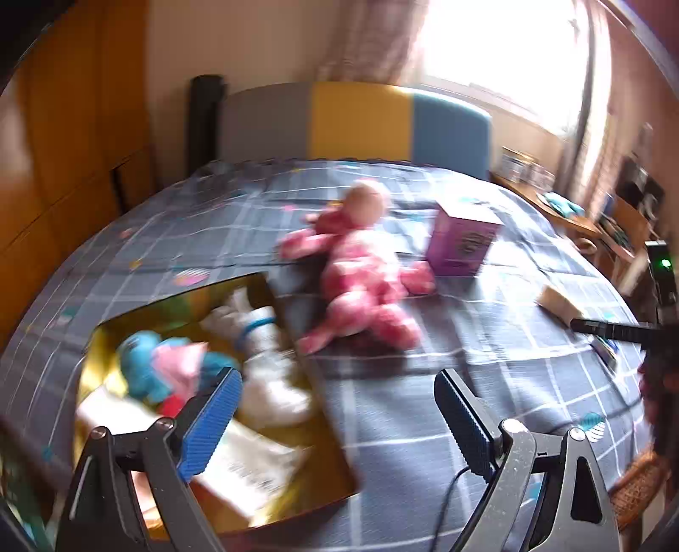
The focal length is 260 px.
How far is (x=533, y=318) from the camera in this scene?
360mm

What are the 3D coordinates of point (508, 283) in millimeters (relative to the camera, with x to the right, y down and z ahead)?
(330, -25, 423)

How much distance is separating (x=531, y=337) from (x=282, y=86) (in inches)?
42.86

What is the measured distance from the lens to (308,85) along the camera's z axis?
73.7cm

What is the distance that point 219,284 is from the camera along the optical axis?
1.020 feet

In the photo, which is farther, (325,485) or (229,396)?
(325,485)

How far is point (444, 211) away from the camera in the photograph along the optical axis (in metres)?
0.36

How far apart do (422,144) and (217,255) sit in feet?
2.75

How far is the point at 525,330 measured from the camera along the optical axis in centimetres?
33.9

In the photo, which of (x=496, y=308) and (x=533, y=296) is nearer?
(x=496, y=308)

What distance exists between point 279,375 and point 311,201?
1.599ft

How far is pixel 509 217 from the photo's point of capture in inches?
22.26

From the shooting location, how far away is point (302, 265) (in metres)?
0.42

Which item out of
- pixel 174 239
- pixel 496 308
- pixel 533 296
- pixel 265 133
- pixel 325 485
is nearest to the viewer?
pixel 325 485

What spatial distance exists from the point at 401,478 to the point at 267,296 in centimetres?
25.7

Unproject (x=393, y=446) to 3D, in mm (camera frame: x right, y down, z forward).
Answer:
(54, 143, 215)

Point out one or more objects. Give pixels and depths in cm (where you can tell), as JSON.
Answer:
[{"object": "pink plush doll", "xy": [361, 268], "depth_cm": 28.6}, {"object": "white plush", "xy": [263, 353], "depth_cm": 23.5}, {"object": "headboard", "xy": [361, 123], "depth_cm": 80.1}, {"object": "blue plush", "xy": [144, 365], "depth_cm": 21.1}, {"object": "cluttered desk", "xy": [569, 212]}, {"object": "gold-lined box", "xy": [331, 463], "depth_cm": 20.4}]

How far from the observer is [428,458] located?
0.672ft
